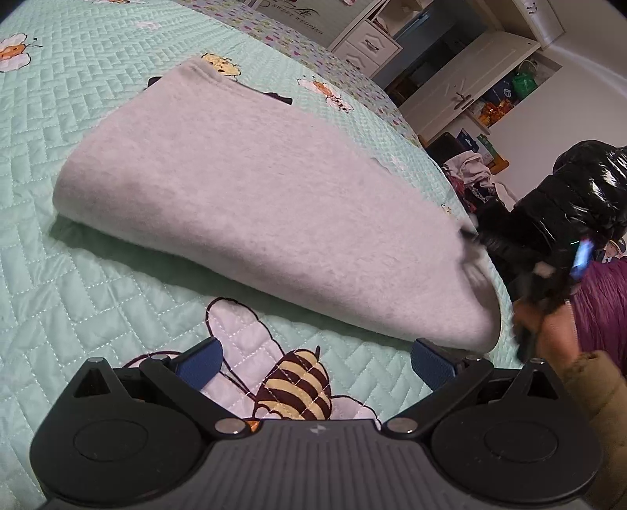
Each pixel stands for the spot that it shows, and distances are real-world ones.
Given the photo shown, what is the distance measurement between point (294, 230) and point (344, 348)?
0.291ft

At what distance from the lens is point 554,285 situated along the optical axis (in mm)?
234

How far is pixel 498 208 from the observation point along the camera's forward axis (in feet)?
3.873

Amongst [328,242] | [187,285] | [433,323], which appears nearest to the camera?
[187,285]

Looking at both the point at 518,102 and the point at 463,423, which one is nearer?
the point at 463,423

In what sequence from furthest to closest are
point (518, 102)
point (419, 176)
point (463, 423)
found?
point (518, 102) > point (419, 176) > point (463, 423)

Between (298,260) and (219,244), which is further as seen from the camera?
(298,260)

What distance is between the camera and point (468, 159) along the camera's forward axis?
5.287 feet

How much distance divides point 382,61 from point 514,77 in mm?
1242

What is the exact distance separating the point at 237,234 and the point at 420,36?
4729 mm

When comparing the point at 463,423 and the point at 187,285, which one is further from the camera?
the point at 187,285

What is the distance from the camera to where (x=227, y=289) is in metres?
0.166

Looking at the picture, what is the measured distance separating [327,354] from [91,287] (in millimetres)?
147

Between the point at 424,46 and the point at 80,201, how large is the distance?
4808mm

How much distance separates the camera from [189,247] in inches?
5.24

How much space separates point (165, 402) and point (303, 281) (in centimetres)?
10.5

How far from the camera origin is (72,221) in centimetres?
11.9

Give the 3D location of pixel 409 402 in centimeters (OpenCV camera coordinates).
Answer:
(7.5, 10.5, 21.2)

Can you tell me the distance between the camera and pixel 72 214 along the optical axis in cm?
10.7

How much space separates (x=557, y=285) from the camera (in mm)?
232

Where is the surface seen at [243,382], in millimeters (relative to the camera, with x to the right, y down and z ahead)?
(-38, 58, 142)

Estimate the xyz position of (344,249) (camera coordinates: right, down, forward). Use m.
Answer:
(0.018, -0.015, 0.197)

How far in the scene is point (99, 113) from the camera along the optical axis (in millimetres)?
169
